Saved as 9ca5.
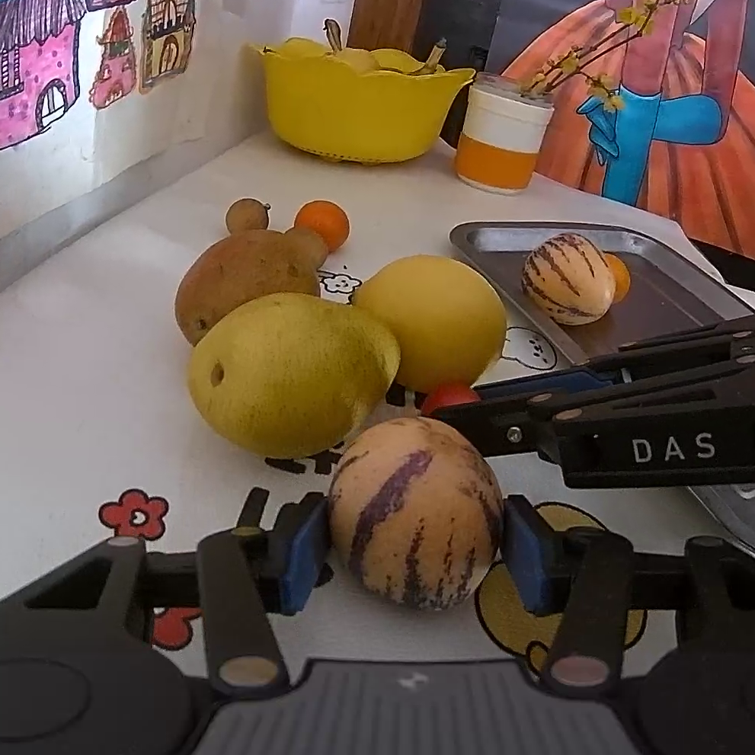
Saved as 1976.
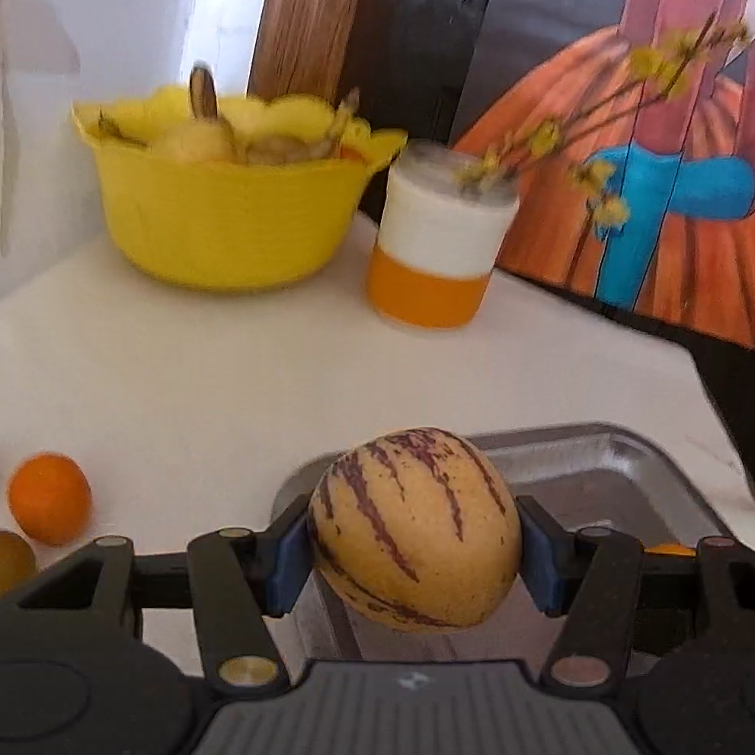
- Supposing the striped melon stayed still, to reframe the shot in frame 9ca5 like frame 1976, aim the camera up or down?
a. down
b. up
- b
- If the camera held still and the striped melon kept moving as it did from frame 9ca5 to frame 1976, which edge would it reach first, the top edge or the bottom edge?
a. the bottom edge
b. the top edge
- a
